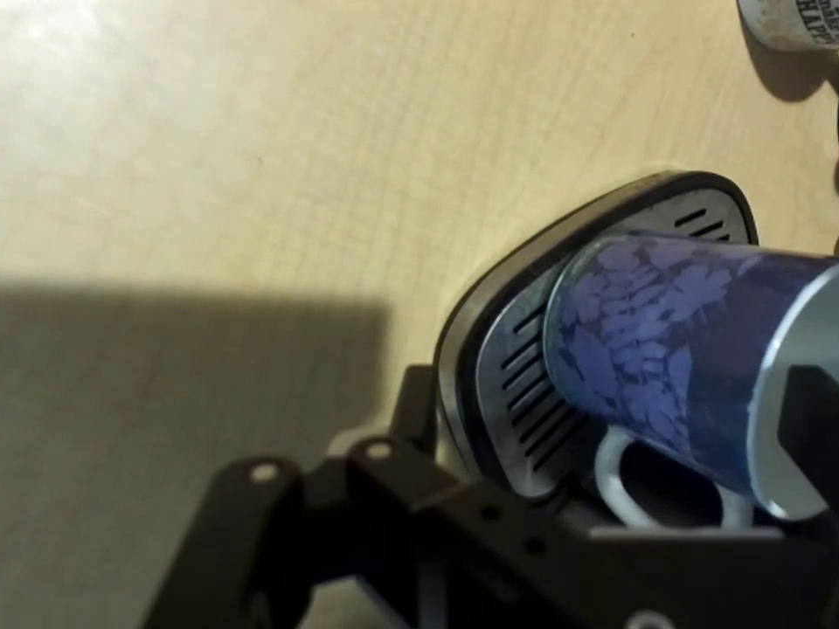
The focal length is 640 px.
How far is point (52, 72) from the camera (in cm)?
16.1
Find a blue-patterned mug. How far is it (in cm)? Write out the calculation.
Pixel: (685, 320)
Opposite edges: (709, 478), (738, 244)
Apparent span = √((738 − 709)² + (478 − 244)²) = 236 px
Actual span ≈ 6.9 cm
Distance = focal length × actual span ÷ apparent span = 640 × 6.9 ÷ 236 = 18.7 cm
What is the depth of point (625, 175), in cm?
27.1
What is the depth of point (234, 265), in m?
0.195
